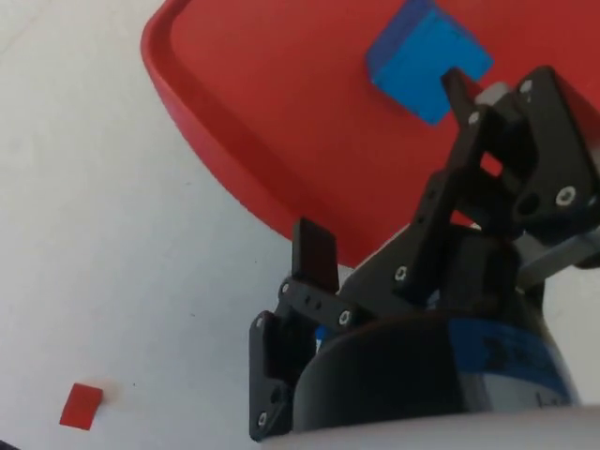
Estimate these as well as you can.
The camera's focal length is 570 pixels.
how far is the spot at (218, 302) from the blue cube at (427, 58) in real life
[A] 0.279 m [B] 0.545 m [C] 1.064 m
Answer: [A]
In the actual world, the small red cube at (80, 406) is how far from the spot at (73, 402)?
Answer: 0.007 m
what depth is the spot at (218, 302) at
[A] 1.191 m [B] 0.501 m [C] 0.772 m
Answer: [B]
What's the depth to the spot at (28, 27)?
[A] 0.198 m [B] 1.213 m [C] 0.663 m [D] 0.363 m
Answer: [D]
Depth reading at the blue cube at (427, 58)?
[A] 0.205 m [B] 0.321 m
Answer: [B]
Looking at this photo, is the red tray at (263, 123) or the small red cube at (80, 406) farther from where the picture was taken?
[A] the red tray [B] the small red cube
Answer: [B]
